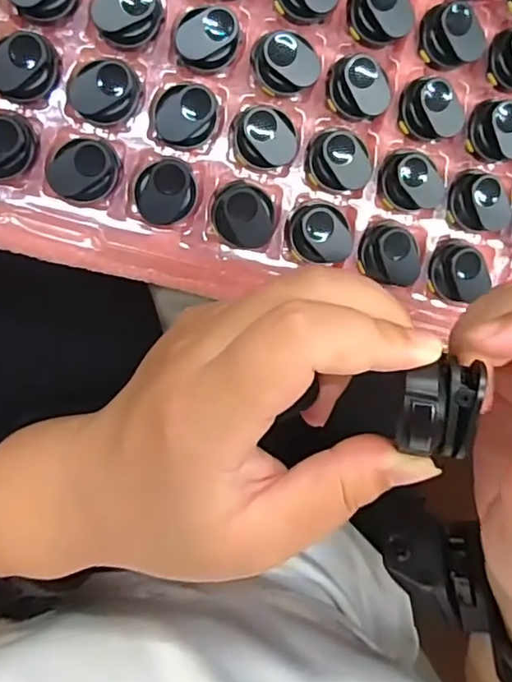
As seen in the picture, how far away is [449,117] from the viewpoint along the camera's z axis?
243 millimetres

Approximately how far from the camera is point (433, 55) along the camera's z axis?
244 millimetres

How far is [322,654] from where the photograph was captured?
275 millimetres

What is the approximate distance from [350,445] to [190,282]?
12.3cm

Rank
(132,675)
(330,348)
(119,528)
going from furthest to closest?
(132,675)
(119,528)
(330,348)

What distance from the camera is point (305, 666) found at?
0.864ft

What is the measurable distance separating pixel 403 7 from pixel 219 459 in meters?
0.209

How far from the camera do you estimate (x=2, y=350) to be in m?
0.551

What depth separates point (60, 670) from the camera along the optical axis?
0.225m

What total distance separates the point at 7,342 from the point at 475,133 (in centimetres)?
47.5

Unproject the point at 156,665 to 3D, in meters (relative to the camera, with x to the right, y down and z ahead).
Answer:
(-0.037, 0.115, 0.236)

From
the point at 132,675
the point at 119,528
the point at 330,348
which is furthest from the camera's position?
the point at 132,675

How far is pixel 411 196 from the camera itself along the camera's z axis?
25.2 centimetres

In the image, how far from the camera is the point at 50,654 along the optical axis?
0.750 feet

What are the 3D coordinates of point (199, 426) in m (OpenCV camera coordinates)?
(-0.015, 0.020, 0.152)

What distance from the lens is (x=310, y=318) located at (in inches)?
5.59

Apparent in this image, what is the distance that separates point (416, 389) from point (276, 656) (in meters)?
0.158

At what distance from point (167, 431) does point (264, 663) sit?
144 millimetres

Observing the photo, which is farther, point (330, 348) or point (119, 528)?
point (119, 528)

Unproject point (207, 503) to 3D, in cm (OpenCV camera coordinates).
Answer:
(-1.3, 4.1, 16.2)

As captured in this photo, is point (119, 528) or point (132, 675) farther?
point (132, 675)

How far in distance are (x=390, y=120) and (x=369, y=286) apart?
0.128 meters
